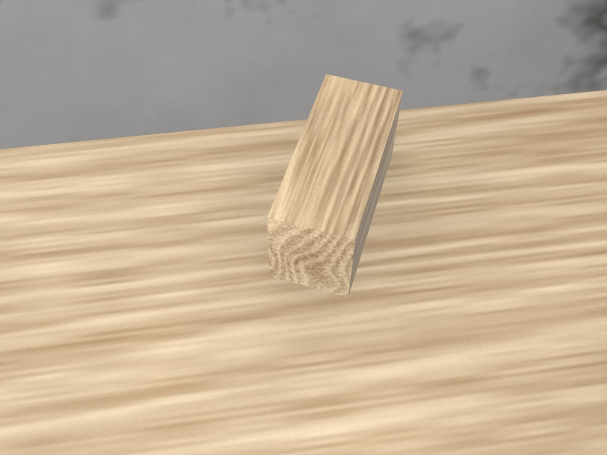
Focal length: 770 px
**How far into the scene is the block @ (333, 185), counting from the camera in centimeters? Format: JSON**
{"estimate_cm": 20.7}

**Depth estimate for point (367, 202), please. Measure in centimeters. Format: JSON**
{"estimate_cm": 20.5}

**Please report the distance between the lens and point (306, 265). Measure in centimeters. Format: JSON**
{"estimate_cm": 21.3}

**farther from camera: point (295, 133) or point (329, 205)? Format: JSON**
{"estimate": "point (295, 133)"}

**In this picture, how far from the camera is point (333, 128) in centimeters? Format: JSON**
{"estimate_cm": 21.9}

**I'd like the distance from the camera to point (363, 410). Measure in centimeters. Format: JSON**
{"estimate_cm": 20.0}

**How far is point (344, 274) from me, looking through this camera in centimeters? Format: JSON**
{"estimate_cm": 21.1}

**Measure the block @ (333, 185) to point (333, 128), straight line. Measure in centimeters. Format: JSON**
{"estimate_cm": 2.1}

